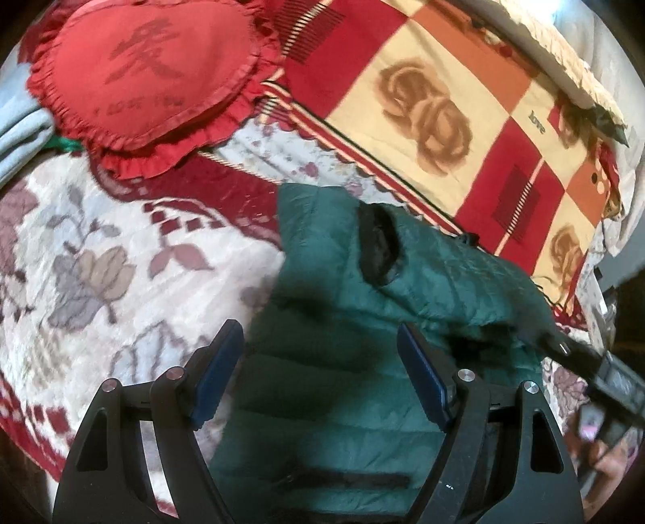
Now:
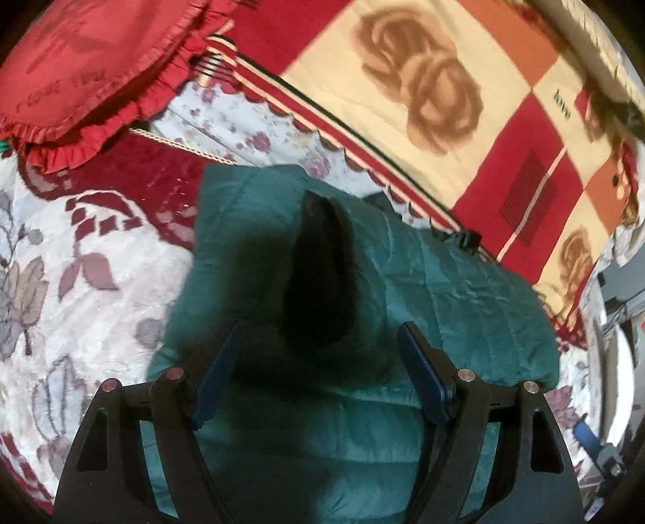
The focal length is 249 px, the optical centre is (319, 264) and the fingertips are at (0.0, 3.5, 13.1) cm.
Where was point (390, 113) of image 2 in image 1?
[404, 147]
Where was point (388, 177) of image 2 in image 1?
[405, 196]
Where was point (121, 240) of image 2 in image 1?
[210, 235]
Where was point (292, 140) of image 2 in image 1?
[335, 169]
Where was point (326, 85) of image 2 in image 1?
[358, 127]
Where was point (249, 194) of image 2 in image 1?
[321, 203]
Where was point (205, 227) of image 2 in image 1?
[293, 225]
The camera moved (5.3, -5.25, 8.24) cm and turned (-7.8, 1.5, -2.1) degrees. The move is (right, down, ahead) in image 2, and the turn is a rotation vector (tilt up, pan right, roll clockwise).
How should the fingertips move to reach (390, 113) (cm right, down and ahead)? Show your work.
Same point in image 1: (404, 147)
Lens distortion: too large to triangulate
Depth by eye ≈ 24.6 cm
Right of the camera ≈ 8.3 cm
Down from the camera ≈ -17.7 cm
Offset = (right, down, depth) - fingertips = (8.3, -17.7, 24.6) - (0.0, 3.5, 13.1) = (8.3, -21.2, 11.5) cm
Between the fingers? no
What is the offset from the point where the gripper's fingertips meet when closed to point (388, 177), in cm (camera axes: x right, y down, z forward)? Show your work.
Same point in image 1: (405, 196)
Lens distortion: too large to triangulate
Depth by eye ≈ 28.2 cm
Right of the camera ≈ 8.4 cm
Down from the camera ≈ -10.5 cm
Offset = (right, down, depth) - fingertips = (8.4, -10.5, 28.2) - (0.0, 3.5, 13.1) = (8.4, -14.0, 15.1) cm
Between the fingers? no
